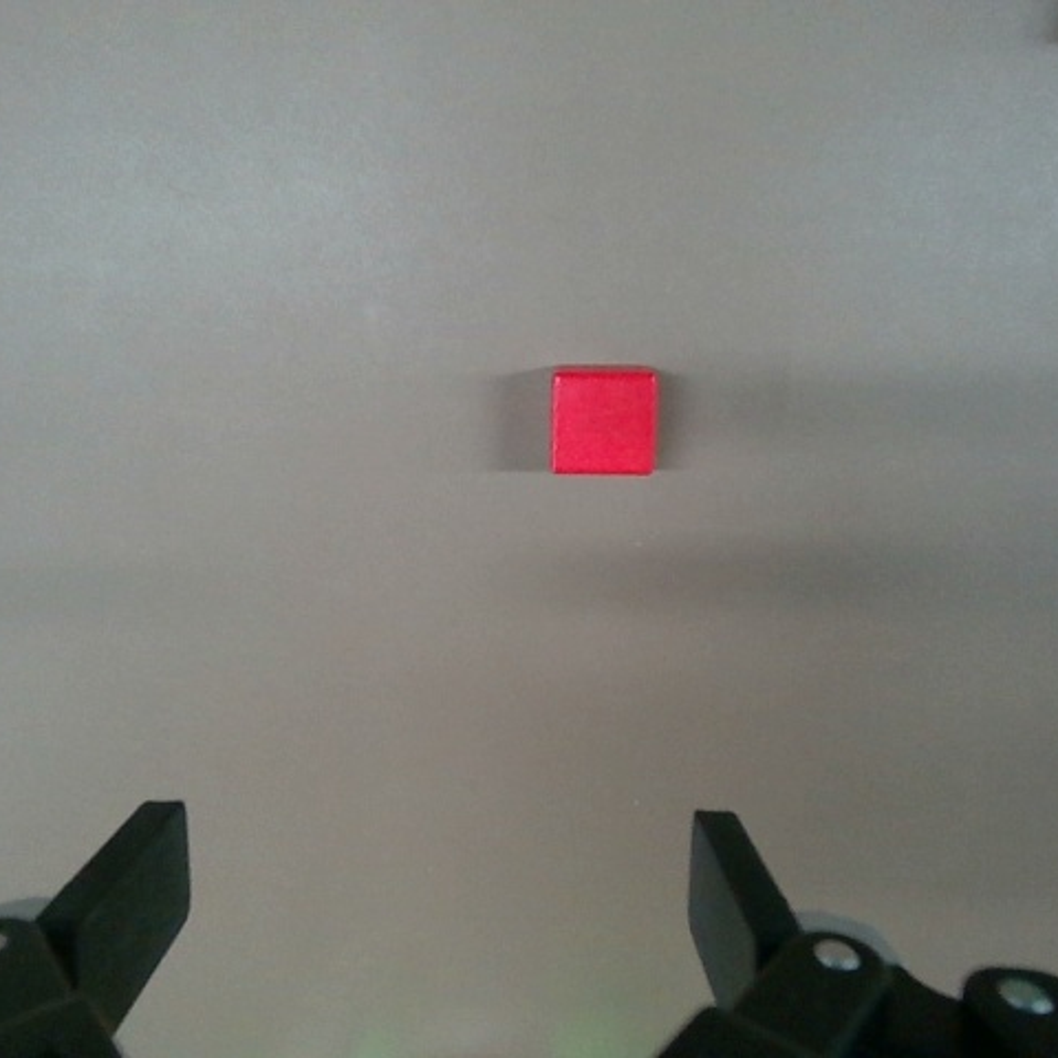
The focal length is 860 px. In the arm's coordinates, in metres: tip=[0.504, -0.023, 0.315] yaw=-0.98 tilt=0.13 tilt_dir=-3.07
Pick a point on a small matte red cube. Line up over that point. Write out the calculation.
Small matte red cube: at (602, 406)
Where the gripper would land: (512, 533)
Gap right in the image ~ 0.047 m
Gap up in the image ~ 0.072 m
Image right, in the arm's axes = (cos(yaw), sin(yaw)) = (cos(-0.98), sin(-0.98)) = (0.557, -0.830)
Image up, in the arm's axes = (-sin(yaw), cos(yaw)) = (0.830, 0.557)
Move = gap right * image right + gap up * image up = 0.047 * (0.557, -0.830) + 0.072 * (0.830, 0.557) = (0.086, 0.001) m
Target = tip + move = (0.504, -0.023) + (0.086, 0.001) = (0.590, -0.022) m
Length of the move = sqrt(0.086**2 + 0.001**2) = 0.086 m
Lined up to begin with (within 0.02 m)? 0.086 >= 0.02, so no
